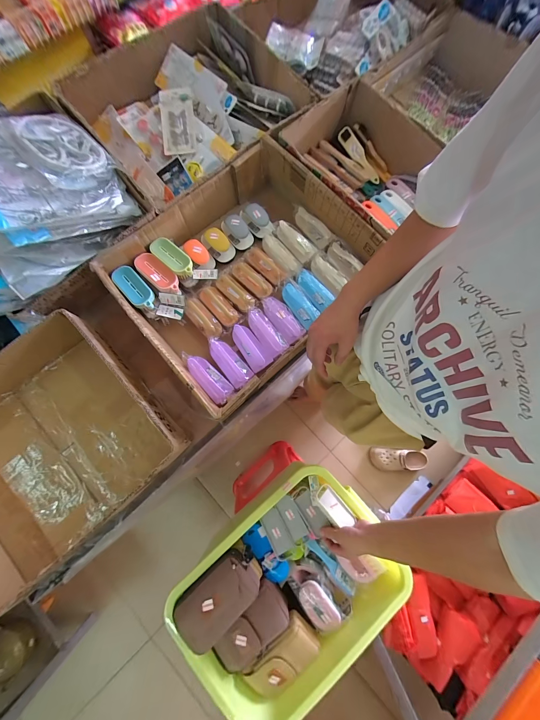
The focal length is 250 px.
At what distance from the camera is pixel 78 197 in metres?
0.59

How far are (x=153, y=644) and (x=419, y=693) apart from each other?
1193 mm

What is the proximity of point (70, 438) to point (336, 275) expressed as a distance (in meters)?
0.80

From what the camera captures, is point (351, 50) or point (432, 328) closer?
point (432, 328)

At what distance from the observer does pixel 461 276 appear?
0.27m

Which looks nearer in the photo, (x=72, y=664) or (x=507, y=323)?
(x=507, y=323)

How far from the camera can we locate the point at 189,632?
52.7cm

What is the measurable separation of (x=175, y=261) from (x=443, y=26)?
997 mm

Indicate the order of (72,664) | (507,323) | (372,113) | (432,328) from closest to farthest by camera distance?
(507,323)
(432,328)
(372,113)
(72,664)

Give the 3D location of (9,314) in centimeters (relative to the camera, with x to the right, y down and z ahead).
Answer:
(-61.0, -10.7, 59.3)

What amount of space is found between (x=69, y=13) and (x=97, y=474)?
2335mm

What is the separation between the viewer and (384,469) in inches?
52.59

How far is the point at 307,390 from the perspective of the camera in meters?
1.36

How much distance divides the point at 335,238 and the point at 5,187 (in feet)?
2.51

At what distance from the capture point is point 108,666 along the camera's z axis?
44.33 inches

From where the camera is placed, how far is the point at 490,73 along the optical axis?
75.5 centimetres

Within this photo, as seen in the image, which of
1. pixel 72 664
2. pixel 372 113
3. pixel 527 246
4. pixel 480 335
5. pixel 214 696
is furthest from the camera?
pixel 72 664

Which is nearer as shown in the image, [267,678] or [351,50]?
[267,678]

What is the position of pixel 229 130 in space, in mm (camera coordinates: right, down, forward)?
(-120, -681, 752)

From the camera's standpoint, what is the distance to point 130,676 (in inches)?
44.68

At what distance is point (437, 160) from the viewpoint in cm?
33.8

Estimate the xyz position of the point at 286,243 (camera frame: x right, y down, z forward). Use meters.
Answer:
(0.048, -0.331, 0.722)

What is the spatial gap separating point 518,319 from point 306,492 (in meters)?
0.58
